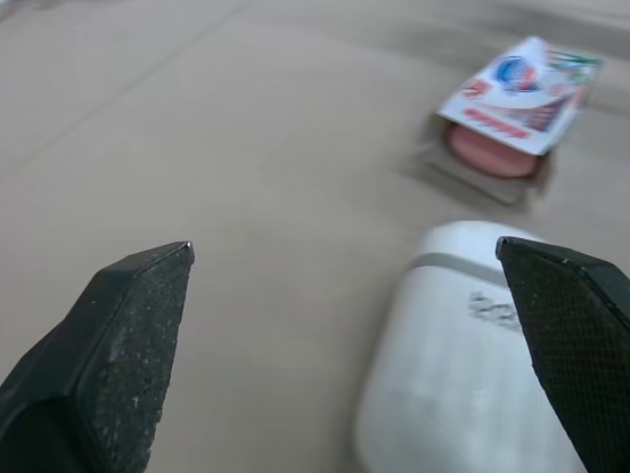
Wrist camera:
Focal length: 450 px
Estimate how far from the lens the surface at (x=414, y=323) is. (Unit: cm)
14.6 cm.
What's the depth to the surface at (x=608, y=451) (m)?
0.067 m.
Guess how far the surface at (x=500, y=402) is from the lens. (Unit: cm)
12.7 cm.
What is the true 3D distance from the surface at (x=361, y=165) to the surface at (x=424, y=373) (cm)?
14.2 cm.
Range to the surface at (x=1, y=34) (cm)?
34.4 cm.
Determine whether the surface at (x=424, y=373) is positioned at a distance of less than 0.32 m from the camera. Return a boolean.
True
